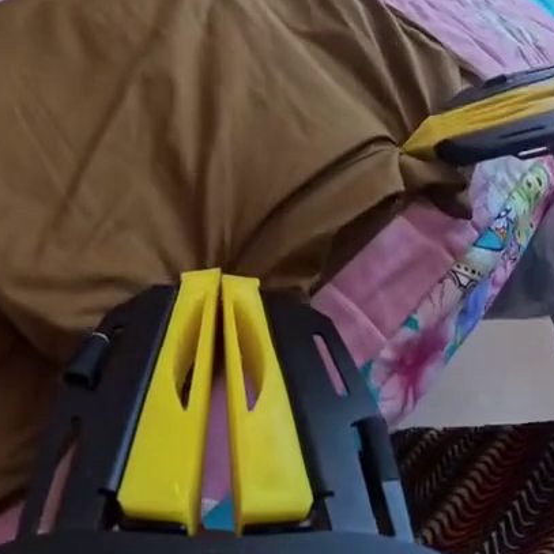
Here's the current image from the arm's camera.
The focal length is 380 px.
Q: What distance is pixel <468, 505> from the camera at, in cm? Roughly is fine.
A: ~42 cm
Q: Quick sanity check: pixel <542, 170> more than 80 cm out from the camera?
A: No
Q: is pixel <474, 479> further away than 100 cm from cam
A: No
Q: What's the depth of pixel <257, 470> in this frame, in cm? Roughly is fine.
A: ~7 cm
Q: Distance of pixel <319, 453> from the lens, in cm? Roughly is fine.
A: ~7 cm
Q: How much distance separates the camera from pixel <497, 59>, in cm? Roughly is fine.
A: ~39 cm
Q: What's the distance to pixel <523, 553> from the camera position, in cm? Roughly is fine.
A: ~30 cm
